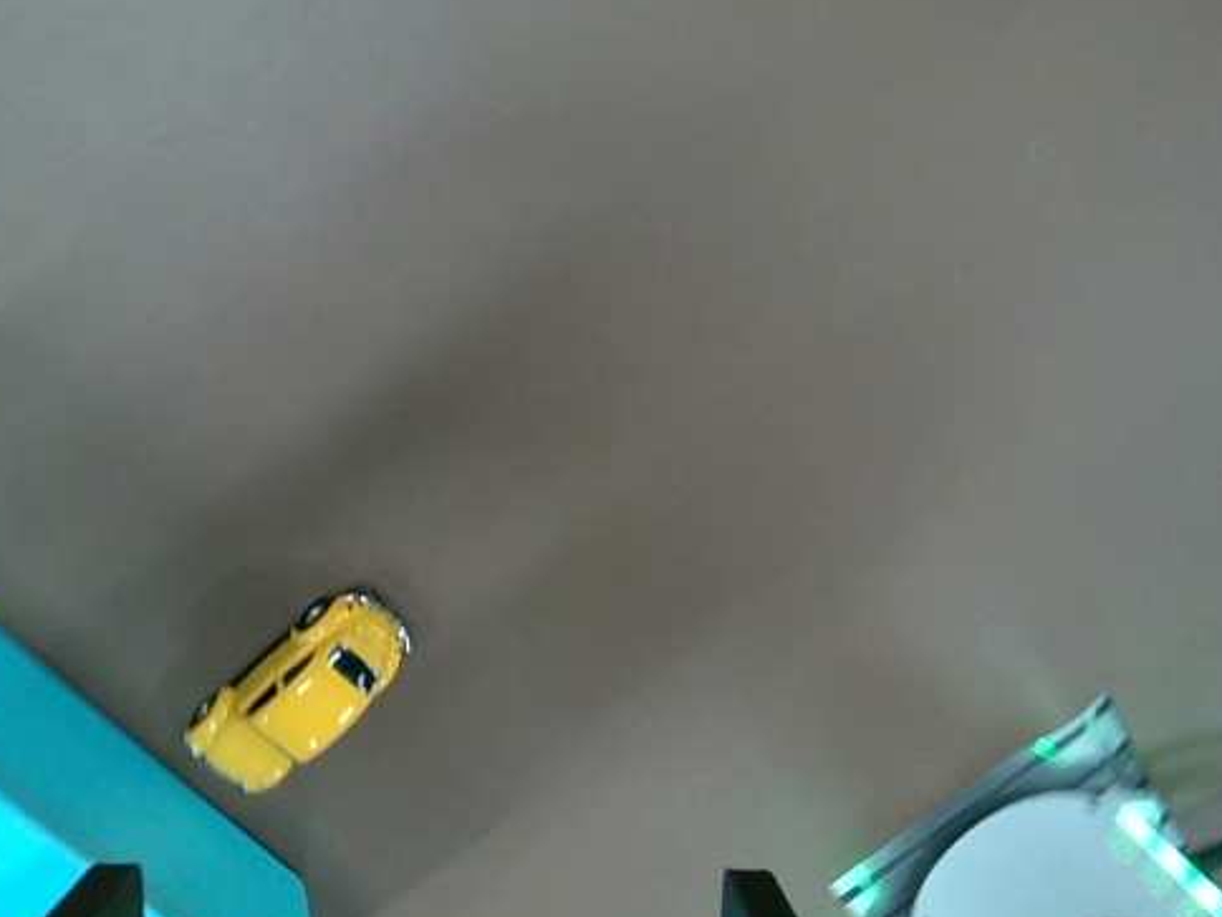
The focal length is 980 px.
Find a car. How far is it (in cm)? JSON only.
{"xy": [301, 690], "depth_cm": 42.6}
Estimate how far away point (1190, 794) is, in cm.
60.8
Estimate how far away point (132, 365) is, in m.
0.387
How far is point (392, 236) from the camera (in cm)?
38.9
